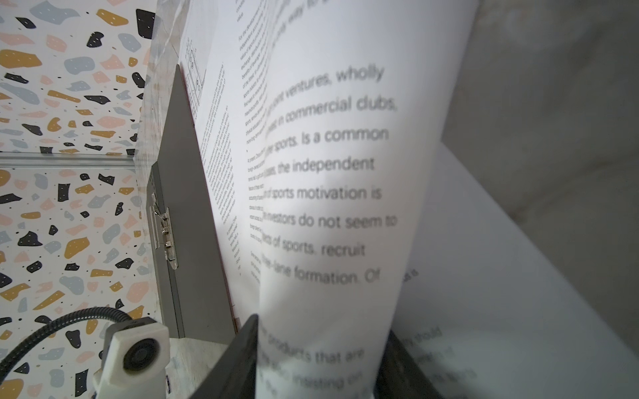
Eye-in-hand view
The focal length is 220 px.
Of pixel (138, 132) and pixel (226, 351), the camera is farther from pixel (138, 132).
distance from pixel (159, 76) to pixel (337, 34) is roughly 17 inches
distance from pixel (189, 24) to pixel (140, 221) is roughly 29 inches
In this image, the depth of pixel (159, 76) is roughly 15 inches.
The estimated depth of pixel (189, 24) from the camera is 10 inches.
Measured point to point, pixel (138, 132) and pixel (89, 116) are 4 inches apart.
